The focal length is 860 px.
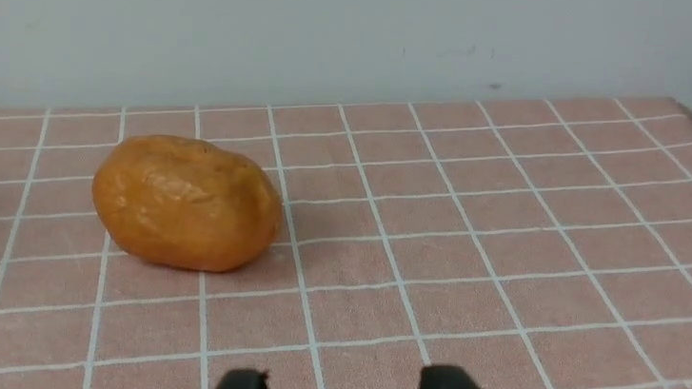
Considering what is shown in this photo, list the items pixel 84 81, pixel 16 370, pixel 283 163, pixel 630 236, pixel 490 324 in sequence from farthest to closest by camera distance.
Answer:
pixel 84 81 > pixel 283 163 > pixel 630 236 > pixel 490 324 > pixel 16 370

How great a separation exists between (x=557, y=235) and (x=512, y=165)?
74 millimetres

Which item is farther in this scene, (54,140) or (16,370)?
(54,140)

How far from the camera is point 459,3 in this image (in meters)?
0.571

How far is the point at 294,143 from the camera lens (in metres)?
0.538

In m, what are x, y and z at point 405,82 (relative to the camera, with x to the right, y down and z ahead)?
(0.041, -0.078, 0.600)

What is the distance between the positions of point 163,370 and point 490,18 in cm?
33.7

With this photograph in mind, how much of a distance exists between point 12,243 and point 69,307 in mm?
65

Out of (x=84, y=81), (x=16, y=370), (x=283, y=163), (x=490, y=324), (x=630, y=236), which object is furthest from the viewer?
(x=84, y=81)

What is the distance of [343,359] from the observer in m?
0.375

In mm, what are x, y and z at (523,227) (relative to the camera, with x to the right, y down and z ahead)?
(95, 18, 467)

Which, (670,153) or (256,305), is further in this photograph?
(670,153)

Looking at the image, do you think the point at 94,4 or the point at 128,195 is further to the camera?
the point at 94,4

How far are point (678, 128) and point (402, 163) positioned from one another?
0.189 m

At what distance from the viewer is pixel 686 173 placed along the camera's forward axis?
1.710 feet

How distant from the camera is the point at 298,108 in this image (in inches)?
22.70

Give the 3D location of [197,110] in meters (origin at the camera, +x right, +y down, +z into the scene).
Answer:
(-0.098, -0.056, 0.570)

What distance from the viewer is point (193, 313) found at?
397 millimetres

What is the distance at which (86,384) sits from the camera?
35.6 cm

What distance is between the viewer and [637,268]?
0.440m

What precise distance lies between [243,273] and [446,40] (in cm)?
24.7

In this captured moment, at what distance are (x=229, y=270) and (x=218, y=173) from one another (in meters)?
0.055

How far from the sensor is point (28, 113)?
558 millimetres
